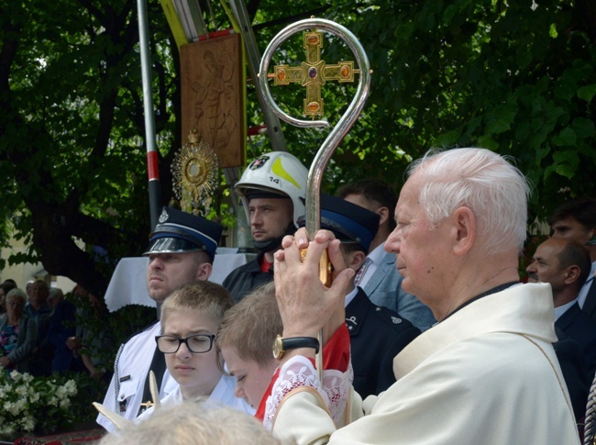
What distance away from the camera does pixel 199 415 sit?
3.86 feet

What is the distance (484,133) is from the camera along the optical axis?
5641 millimetres

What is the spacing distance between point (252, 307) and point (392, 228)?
2.43m

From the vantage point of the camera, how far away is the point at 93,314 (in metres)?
8.99

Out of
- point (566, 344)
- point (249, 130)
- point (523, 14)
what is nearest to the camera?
point (566, 344)

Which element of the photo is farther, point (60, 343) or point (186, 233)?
point (60, 343)

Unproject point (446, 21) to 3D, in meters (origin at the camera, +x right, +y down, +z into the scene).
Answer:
(0.88, -1.19, 5.69)

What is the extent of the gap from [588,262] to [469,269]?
124 inches

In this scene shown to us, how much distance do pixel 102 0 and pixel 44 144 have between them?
1643mm

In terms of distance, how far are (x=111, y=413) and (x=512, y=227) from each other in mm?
1080

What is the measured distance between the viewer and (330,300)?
2.40 meters

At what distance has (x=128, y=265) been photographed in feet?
21.3

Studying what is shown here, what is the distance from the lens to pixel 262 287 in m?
3.23

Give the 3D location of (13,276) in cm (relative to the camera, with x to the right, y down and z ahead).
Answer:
(-946, 180, 3189)

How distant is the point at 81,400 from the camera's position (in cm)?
757

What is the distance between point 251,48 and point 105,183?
3209mm

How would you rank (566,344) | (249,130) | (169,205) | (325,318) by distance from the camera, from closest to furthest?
(325,318) → (566,344) → (249,130) → (169,205)

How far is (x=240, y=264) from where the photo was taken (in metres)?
5.76

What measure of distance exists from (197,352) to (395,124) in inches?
207

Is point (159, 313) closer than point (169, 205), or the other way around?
point (159, 313)

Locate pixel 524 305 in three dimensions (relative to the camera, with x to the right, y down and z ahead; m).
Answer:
(0.51, 0.19, 2.18)

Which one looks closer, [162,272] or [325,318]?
[325,318]

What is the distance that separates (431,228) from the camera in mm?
2387
